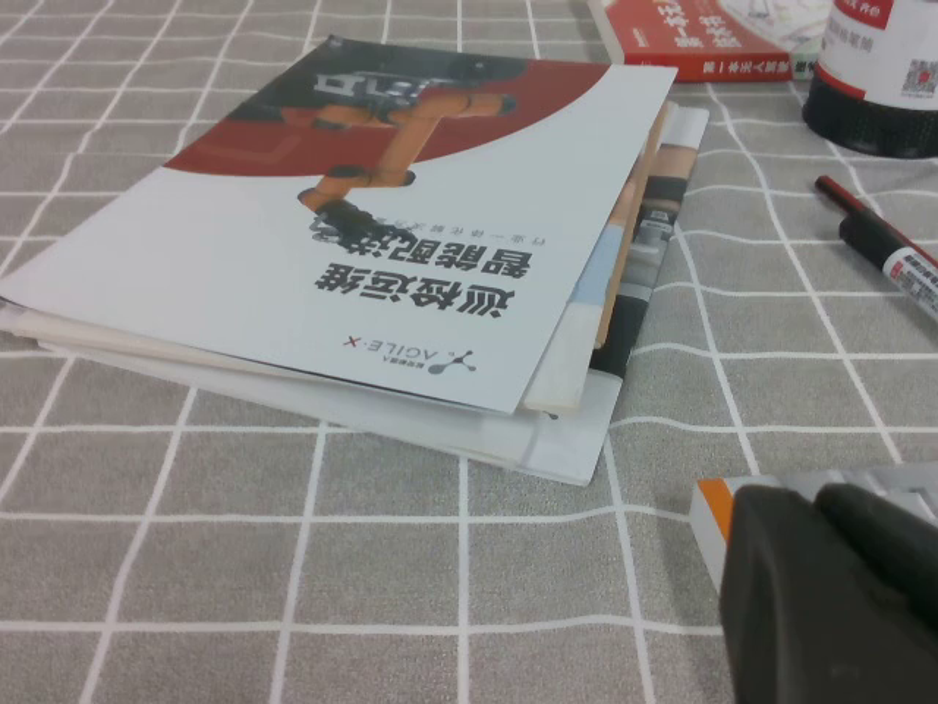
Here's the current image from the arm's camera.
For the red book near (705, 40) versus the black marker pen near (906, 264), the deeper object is the red book.
